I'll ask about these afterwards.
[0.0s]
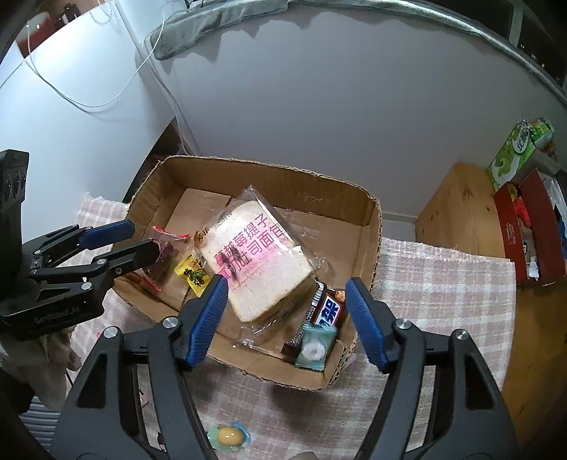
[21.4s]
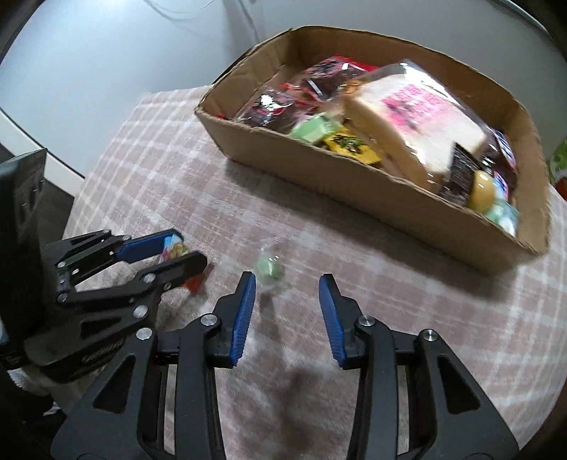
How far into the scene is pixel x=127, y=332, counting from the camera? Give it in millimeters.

73

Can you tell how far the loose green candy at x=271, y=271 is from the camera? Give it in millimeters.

143

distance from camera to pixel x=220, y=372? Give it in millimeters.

125

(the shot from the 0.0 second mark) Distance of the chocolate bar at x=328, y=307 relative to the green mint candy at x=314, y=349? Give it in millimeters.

38

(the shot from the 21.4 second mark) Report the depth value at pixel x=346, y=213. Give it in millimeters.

150

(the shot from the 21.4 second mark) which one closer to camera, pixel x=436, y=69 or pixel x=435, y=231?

pixel x=435, y=231

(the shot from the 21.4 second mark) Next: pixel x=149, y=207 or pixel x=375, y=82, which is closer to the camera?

pixel x=375, y=82

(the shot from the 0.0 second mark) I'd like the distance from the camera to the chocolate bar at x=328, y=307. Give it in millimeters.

166

